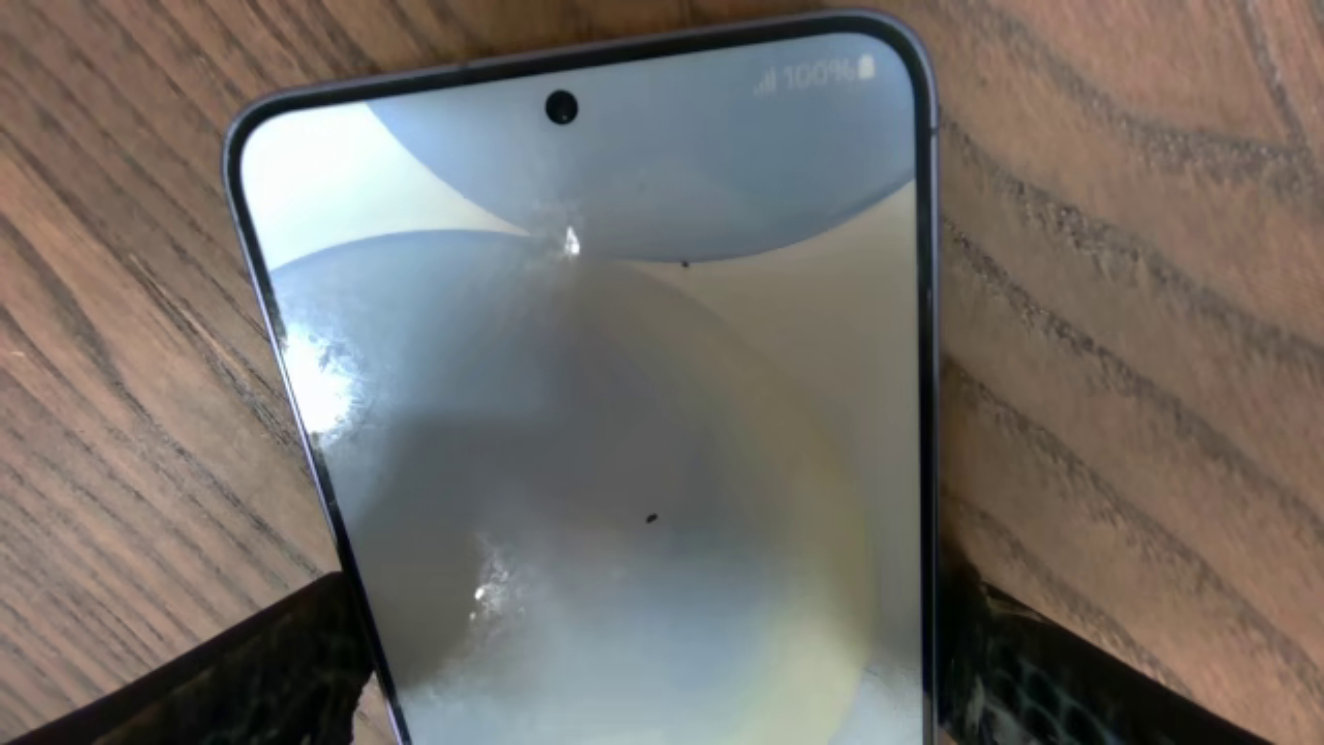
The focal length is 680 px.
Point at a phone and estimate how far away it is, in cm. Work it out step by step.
Location: (590, 249)
Endpoints: (284, 378), (936, 378)
Size in pixels = 936 − 284 = 652 px
Real size ≈ 7.9 cm
Depth = focal length × real size ÷ size in pixels = 680 × 7.9 ÷ 652 = 8.2 cm
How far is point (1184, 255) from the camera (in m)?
0.084
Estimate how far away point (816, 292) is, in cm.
7.7
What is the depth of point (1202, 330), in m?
0.086
